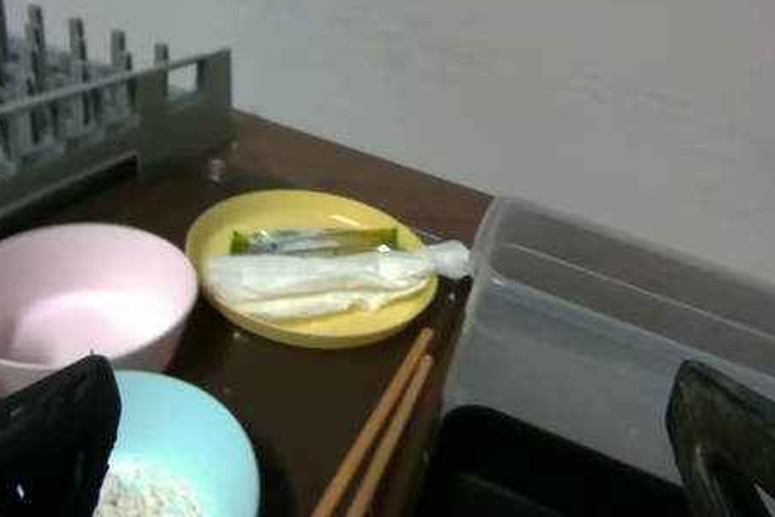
From the camera's view, the hand is located, with respect to the wrapper @ (291, 243), on the right.
Decreasing the gripper's distance from the plate @ (309, 328) requires a lateral move to the left.
Relative to the napkin @ (331, 276), the gripper is on the right.
